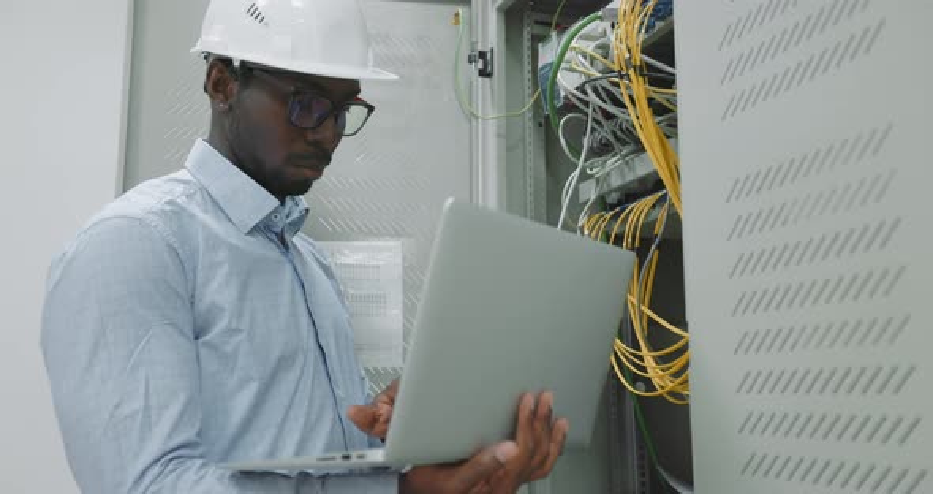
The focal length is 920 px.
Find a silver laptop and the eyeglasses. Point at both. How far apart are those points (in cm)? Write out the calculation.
Silver laptop: pixel (497, 339), depth ≈ 87.4 cm
Eyeglasses: pixel (321, 108), depth ≈ 115.0 cm
Difference in the image plane ≈ 33.5 cm
Depth difference = 115.0 - 87.4 = 27.6 cm
Total distance = sqrt(difference in the image plane^2 + depth difference^2) = sqrt(33.5^2 + 27.6^2) = 43.4 cm
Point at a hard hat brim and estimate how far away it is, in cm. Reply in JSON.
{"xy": [312, 67], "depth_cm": 113.8}
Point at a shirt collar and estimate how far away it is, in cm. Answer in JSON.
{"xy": [242, 193], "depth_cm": 115.0}
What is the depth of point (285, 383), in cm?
109.5
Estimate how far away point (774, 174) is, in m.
0.87
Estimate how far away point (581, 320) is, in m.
0.96
